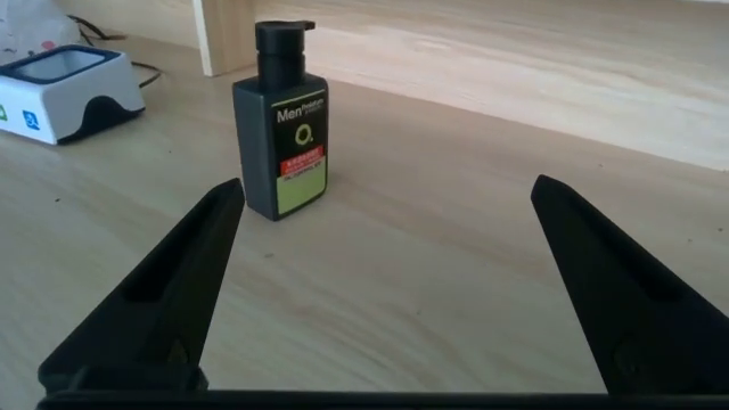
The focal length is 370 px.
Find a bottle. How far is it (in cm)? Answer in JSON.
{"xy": [279, 97], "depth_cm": 24.2}
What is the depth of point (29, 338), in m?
0.201
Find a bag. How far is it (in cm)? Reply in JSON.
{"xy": [39, 29], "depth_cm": 51.8}
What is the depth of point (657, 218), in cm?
33.7
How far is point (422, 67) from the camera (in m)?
0.520
